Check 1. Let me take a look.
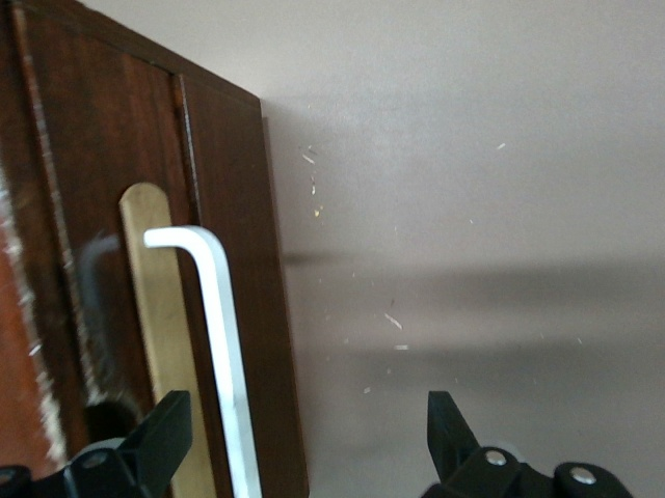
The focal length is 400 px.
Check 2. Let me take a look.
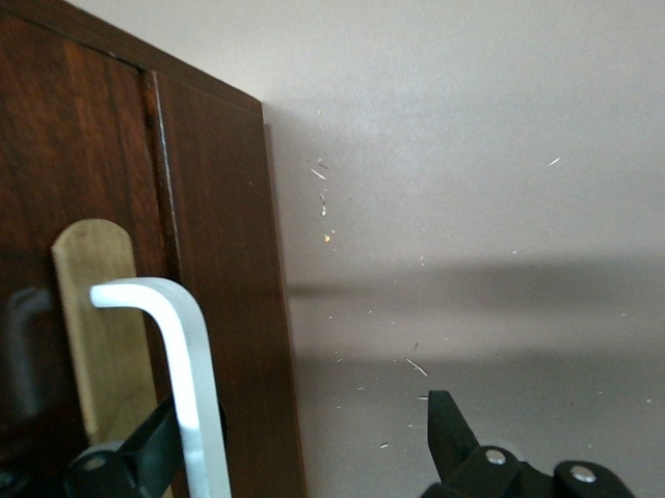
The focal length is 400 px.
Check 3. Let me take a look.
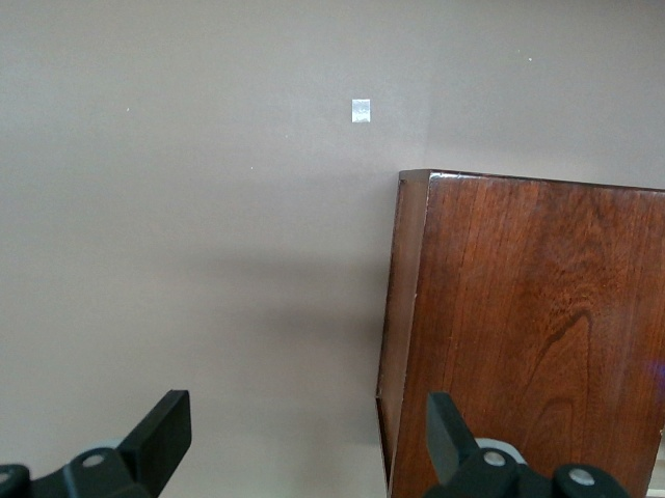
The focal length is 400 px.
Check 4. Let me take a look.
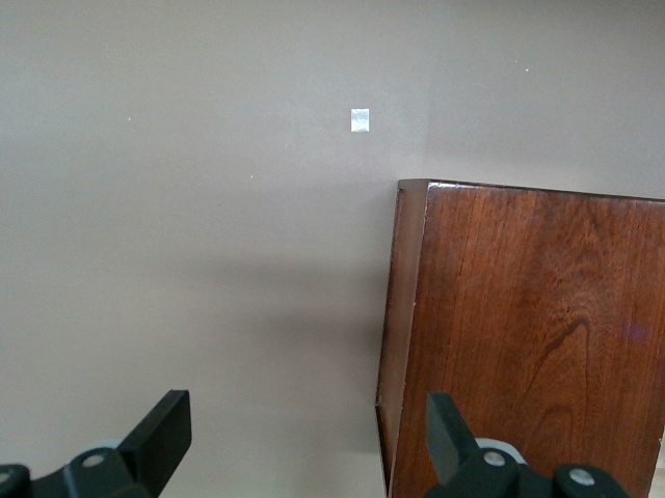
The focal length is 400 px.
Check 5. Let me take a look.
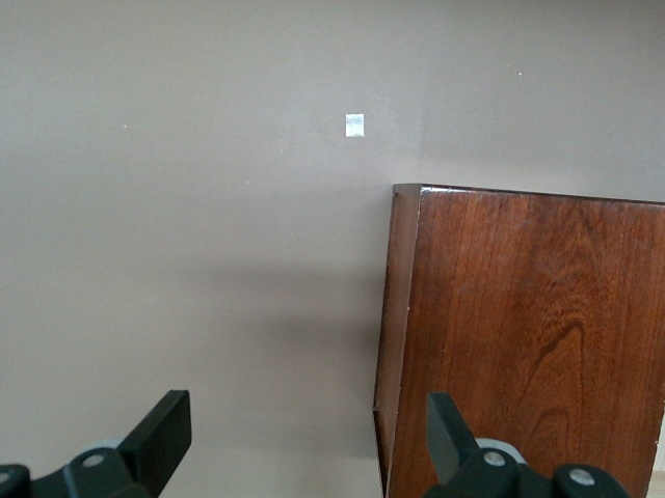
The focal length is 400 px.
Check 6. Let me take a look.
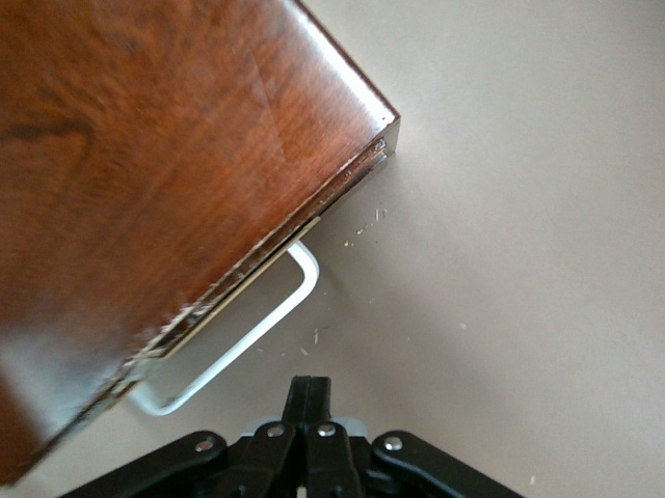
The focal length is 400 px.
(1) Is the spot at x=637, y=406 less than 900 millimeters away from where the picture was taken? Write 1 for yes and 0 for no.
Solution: 1
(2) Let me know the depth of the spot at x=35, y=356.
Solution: approx. 226 millimeters
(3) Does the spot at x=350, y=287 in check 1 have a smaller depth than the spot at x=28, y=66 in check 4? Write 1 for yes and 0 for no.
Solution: 1
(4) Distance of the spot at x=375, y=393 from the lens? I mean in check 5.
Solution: approx. 587 millimeters
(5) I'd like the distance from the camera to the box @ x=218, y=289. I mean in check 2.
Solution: approx. 197 millimeters
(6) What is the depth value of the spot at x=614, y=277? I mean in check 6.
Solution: approx. 381 millimeters
